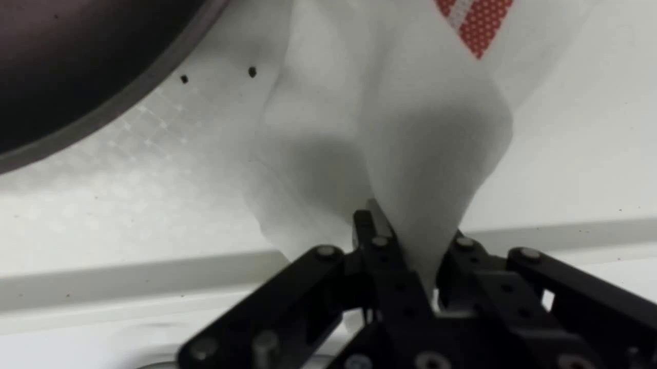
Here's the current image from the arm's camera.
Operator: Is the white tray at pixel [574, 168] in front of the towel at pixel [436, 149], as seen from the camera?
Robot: No.
